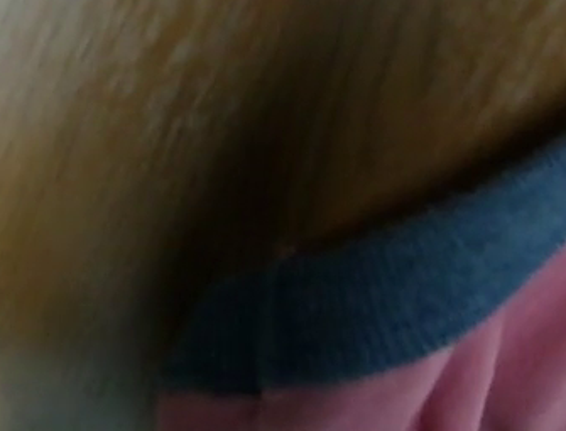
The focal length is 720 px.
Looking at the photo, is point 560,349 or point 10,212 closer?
point 10,212

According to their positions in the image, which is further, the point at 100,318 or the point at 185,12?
the point at 100,318

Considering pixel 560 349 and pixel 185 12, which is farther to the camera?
pixel 560 349

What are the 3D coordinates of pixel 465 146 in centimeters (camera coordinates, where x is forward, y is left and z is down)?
(10.4, -2.7, -1.0)

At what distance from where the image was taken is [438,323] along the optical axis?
0.277 ft

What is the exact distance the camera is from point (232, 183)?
97mm

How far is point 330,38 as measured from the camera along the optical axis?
0.09m

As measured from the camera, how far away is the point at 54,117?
86 mm

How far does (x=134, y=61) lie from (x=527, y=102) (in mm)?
58

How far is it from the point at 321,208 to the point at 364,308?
0.89 inches

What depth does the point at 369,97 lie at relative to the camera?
9.5cm

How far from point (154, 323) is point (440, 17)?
0.06 meters

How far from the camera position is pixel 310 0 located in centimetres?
8.6

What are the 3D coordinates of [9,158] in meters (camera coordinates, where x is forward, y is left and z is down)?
(0.087, 0.035, -0.007)

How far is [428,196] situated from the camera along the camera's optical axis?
0.350 ft

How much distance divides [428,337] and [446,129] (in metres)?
0.03

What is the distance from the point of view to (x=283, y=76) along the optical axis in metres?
0.09

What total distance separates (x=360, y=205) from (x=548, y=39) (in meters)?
0.04

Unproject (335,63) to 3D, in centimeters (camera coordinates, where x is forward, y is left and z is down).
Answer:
(9.2, -0.7, -2.0)

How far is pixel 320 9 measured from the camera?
8.7 centimetres
